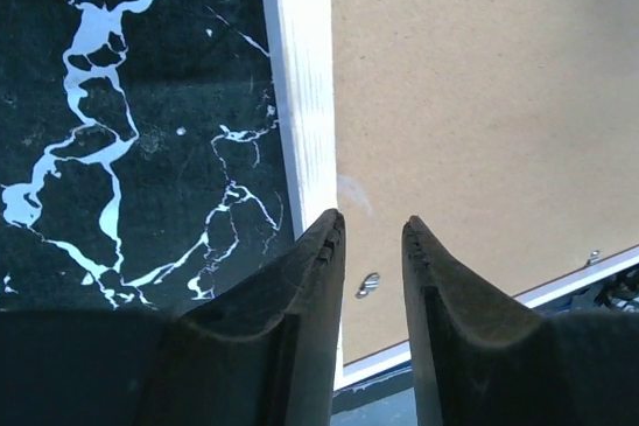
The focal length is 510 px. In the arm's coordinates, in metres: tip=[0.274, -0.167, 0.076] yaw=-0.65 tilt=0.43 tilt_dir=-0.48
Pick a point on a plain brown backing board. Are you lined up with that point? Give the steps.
Plain brown backing board: at (582, 16)
Spot straight below the gripper: (322, 129)
Offset right in the picture ≈ 0.113 m
Offset up in the picture ≈ 0.015 m
Picture right, in the arm's axes = (cos(yaw), sin(yaw)) = (cos(-0.65), sin(-0.65)) = (0.796, -0.605)
Picture up, in the arm's axes = (-sin(yaw), cos(yaw)) = (0.605, 0.796)
Move = offset right * picture right + offset up * picture up = 0.113 * (0.796, -0.605) + 0.015 * (0.605, 0.796) = (0.099, -0.056) m
Goal = tip + move = (0.274, -0.167) + (0.099, -0.056) = (0.373, -0.223) m
Length of the move = sqrt(0.099^2 + (-0.056)^2) = 0.114 m
Lined up (within 0.02 m)? 0.114 >= 0.02, so no
